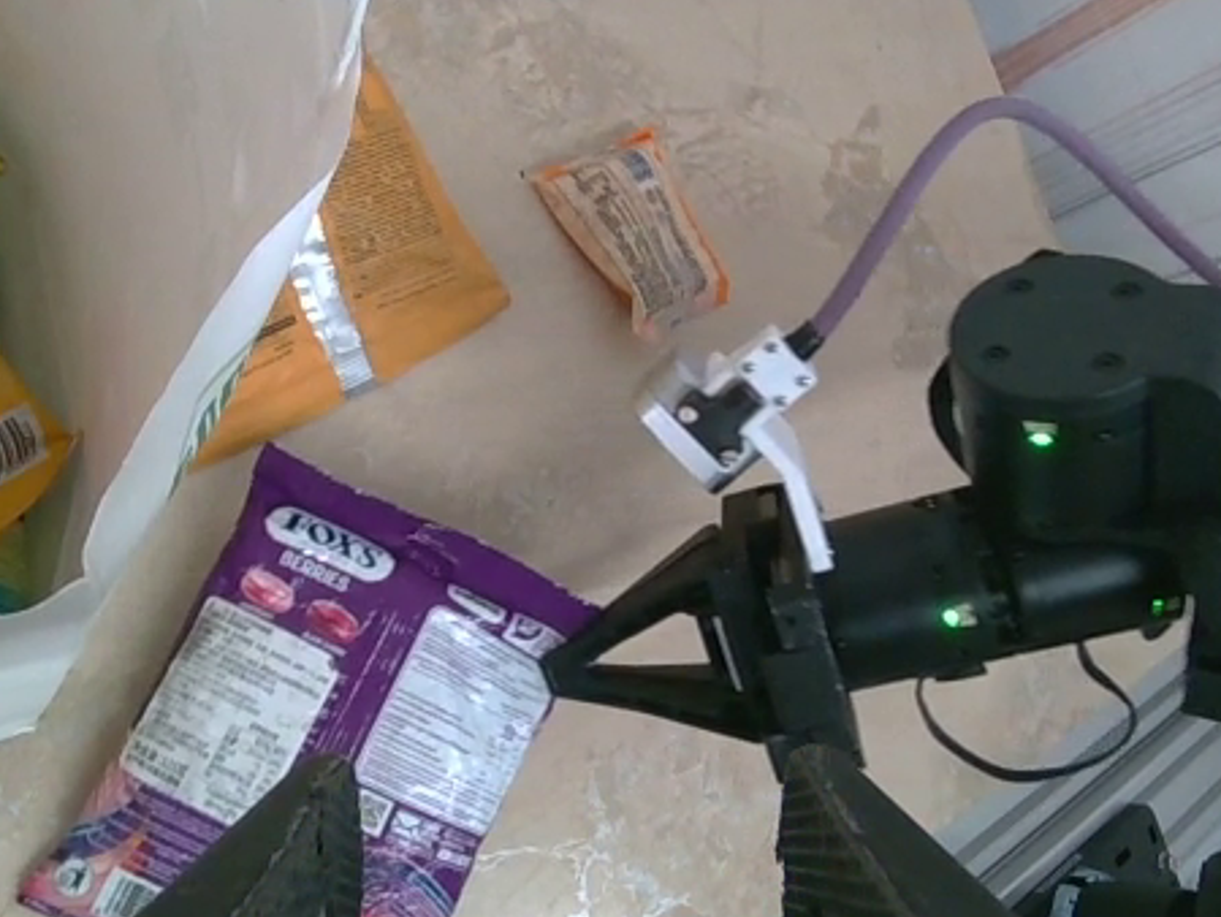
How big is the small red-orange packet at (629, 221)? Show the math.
True size ≈ 9.1 cm
Edge pixels: (590, 152), (685, 320)
Size in the image = √((685 − 590)² + (320 − 152)²) = 193 px
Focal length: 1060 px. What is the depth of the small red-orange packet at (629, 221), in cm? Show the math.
Depth = focal length × true size / size in the image = 1060 × 9.1 / 193 = 50.0 cm
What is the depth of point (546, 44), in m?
0.52
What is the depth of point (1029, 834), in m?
0.58
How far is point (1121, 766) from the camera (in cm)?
63.6
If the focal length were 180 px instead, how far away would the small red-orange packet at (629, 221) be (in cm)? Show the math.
Depth = focal length × true size / size in the image = 180 × 9.1 / 193 = 8.5 cm
